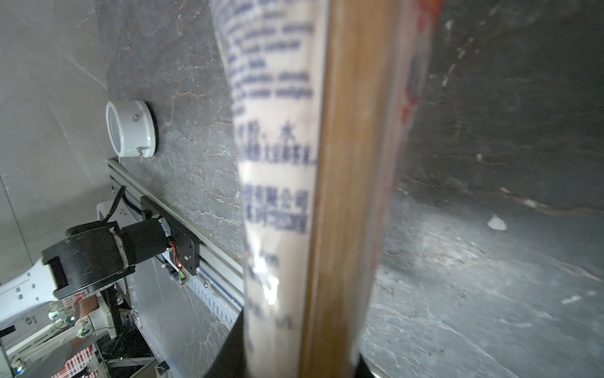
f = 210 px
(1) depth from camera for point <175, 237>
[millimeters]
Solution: About 369 millimeters from the camera.
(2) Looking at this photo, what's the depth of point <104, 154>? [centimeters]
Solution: The camera is 55.1 centimeters from point <104, 154>.
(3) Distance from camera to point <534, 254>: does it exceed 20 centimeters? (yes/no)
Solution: No
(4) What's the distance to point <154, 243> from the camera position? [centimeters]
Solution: 35.9 centimeters from the camera.
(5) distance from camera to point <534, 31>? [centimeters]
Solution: Its depth is about 9.8 centimeters.
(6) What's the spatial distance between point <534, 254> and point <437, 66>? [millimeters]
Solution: They're about 109 millimeters apart.
